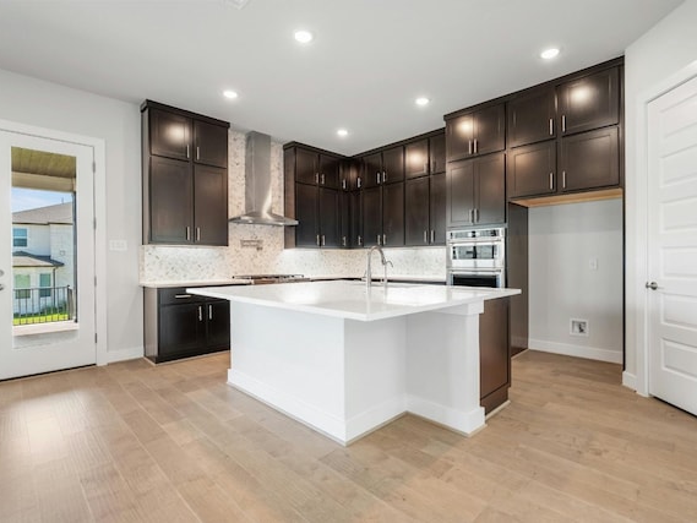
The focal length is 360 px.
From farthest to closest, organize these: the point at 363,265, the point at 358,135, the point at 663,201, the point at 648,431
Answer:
the point at 363,265 → the point at 358,135 → the point at 663,201 → the point at 648,431

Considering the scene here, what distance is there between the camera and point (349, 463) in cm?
198

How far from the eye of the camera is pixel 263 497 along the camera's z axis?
67.9 inches

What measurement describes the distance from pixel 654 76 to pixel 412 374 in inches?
120

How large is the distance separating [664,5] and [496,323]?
8.54 ft

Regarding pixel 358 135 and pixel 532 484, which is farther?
pixel 358 135

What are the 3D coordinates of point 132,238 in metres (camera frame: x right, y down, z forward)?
(-2.50, -0.27, 4.33)

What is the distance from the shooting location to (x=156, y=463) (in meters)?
2.05

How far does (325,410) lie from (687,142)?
3175mm

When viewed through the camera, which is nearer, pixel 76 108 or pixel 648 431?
pixel 648 431

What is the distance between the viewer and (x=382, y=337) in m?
2.45

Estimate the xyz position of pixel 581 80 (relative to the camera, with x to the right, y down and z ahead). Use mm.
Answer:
(2262, -1758, 3406)

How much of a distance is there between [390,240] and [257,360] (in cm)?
330

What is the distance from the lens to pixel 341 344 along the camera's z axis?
2.20 metres

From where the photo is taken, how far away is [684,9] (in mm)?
2486

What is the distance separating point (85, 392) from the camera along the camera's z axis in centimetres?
321

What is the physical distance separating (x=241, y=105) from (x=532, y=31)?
10.1ft

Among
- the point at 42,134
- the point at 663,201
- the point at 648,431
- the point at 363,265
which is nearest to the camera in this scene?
the point at 648,431

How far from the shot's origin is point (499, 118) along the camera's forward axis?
403cm

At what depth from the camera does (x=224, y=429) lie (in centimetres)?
244

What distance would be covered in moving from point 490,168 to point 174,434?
393 centimetres

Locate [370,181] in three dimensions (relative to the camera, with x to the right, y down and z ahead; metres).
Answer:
(0.39, -1.34, 6.09)

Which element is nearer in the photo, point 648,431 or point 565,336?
point 648,431
